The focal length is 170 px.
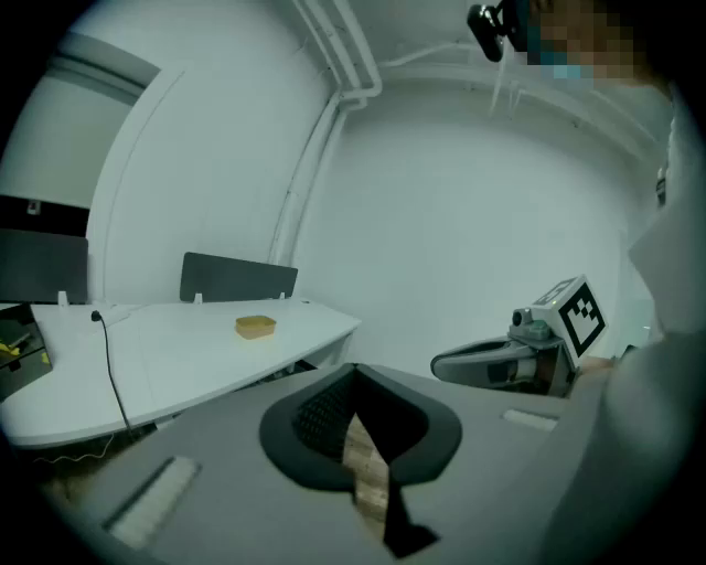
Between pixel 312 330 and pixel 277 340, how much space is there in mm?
230

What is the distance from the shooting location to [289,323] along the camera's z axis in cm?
84.0

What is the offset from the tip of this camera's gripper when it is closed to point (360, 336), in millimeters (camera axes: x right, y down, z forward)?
(51, 374, 1164)

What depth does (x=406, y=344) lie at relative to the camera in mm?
1153

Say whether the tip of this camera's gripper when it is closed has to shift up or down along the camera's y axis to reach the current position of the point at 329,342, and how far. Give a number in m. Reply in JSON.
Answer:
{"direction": "down", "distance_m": 0.257}

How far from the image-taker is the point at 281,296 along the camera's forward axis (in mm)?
1197

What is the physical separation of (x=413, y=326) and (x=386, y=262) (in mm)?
511

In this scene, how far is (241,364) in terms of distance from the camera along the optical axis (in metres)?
0.42

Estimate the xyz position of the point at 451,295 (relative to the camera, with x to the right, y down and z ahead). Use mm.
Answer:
(691, 93, 1060)

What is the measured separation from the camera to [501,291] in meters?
0.93

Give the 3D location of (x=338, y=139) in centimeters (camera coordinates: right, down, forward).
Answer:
(-15.2, -149.5, 143.0)

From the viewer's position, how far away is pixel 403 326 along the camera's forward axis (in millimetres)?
1167

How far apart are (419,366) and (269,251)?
1.41 meters

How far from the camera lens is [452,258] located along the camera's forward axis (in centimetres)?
106.6

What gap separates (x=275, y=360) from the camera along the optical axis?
0.51 m

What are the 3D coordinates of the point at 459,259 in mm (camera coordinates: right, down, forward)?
(750, -155, 1048)

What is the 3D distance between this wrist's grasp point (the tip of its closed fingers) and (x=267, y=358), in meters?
0.54

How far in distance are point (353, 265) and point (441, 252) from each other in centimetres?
67.1

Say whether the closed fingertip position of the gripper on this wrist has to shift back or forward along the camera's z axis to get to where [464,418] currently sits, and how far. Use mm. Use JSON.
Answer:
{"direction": "back", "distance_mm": 68}

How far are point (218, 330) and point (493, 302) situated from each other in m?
1.56

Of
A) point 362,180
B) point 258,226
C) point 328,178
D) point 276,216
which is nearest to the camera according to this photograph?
point 258,226

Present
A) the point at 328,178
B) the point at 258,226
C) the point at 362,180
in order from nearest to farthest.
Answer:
1. the point at 258,226
2. the point at 362,180
3. the point at 328,178

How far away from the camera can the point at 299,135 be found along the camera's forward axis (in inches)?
39.97

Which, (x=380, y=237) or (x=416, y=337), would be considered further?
(x=380, y=237)

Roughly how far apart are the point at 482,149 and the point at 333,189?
1.37m

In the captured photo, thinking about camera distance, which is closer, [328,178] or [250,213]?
[250,213]

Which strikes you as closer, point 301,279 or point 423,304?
point 423,304
